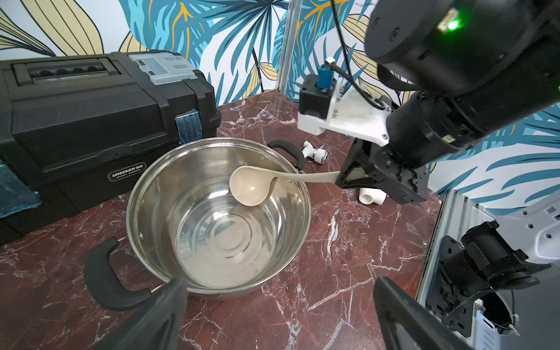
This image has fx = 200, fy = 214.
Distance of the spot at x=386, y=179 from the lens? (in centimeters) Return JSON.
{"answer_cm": 17.8}

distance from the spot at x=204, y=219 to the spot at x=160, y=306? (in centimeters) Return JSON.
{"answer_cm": 33.3}

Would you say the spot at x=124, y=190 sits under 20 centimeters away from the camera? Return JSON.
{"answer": false}

